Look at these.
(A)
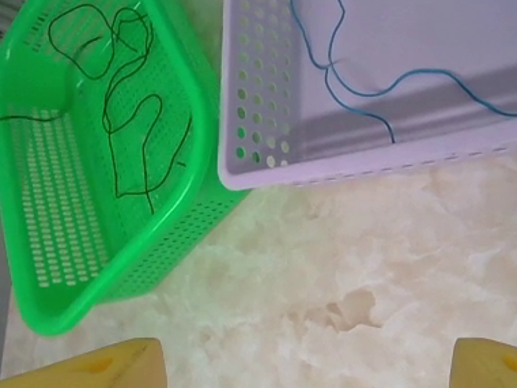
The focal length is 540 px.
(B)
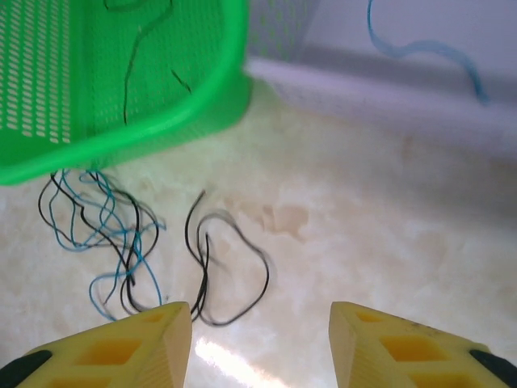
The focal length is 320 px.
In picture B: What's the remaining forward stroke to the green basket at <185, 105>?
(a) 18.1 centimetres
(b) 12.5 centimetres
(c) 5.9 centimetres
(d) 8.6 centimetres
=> (b) 12.5 centimetres
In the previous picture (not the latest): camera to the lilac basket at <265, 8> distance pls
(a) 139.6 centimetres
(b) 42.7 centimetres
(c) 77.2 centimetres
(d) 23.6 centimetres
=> (b) 42.7 centimetres
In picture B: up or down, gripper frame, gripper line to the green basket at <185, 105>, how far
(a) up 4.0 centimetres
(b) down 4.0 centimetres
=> (a) up 4.0 centimetres
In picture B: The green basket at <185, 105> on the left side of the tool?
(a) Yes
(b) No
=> (a) Yes
